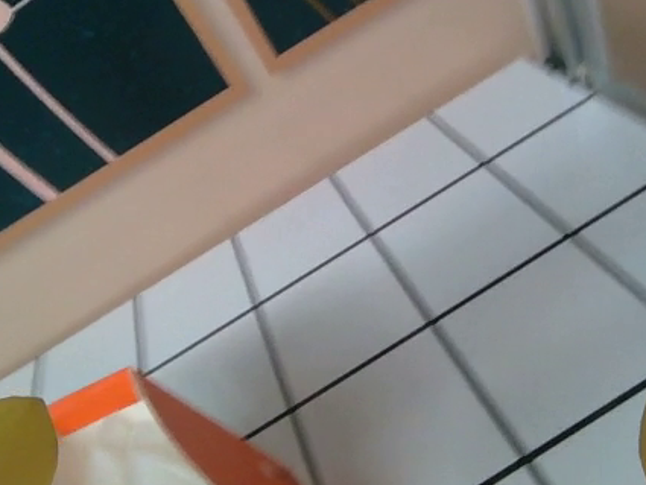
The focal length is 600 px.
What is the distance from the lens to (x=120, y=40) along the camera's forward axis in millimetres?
421

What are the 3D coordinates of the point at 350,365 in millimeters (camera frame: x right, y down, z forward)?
(17, 75, 372)

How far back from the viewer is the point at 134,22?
1.369 ft

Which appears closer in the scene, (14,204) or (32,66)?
(32,66)

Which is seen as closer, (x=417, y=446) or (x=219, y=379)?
(x=417, y=446)

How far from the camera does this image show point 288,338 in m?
0.413

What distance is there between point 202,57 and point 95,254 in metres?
0.189

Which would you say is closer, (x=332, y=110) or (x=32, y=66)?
(x=32, y=66)

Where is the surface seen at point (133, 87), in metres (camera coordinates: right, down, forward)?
(-0.142, -0.116, 0.442)

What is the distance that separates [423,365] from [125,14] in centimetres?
31.0

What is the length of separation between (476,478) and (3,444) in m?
0.255

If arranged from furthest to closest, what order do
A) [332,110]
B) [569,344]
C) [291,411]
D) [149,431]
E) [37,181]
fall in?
[332,110]
[37,181]
[291,411]
[569,344]
[149,431]

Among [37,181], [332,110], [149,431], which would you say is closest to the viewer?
[149,431]

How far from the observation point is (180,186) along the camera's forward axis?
0.495 meters

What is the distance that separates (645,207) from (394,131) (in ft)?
0.756

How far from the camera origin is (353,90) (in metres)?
0.496

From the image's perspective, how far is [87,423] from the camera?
0.819 ft

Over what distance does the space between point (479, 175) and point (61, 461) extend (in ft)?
1.052

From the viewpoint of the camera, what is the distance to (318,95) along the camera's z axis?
488 mm

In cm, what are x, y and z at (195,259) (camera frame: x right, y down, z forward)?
(-11.2, 1.4, 53.4)

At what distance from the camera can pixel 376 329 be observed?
1.257 feet

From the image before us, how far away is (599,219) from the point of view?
361mm

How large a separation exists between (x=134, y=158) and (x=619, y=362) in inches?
14.34
